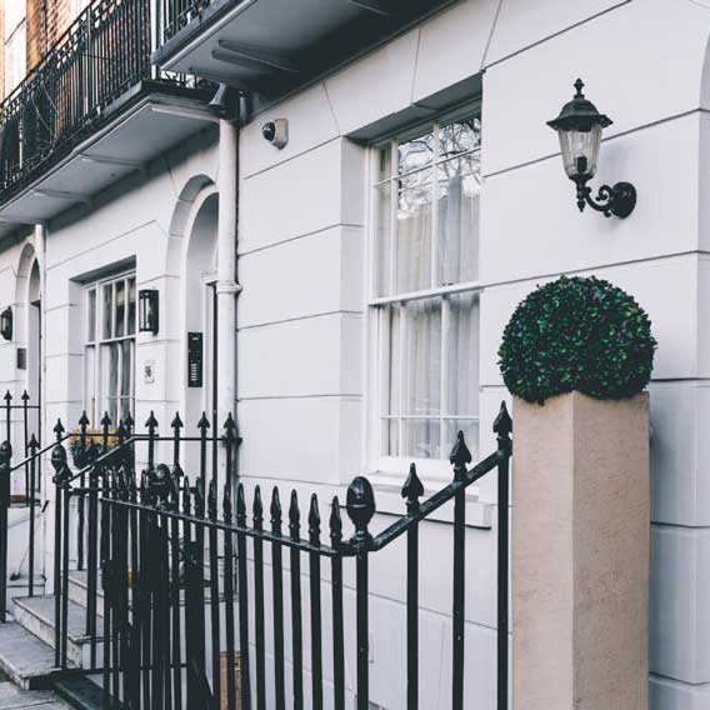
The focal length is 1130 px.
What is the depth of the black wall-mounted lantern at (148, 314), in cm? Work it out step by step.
Edges: (148, 288), (148, 334)
Actual span ~ 37.2 cm
Apparent span = 334 - 288 = 46 px
Depth = focal length * actual span / apparent span = 1130 * 37.2 / 46 = 913.8 cm
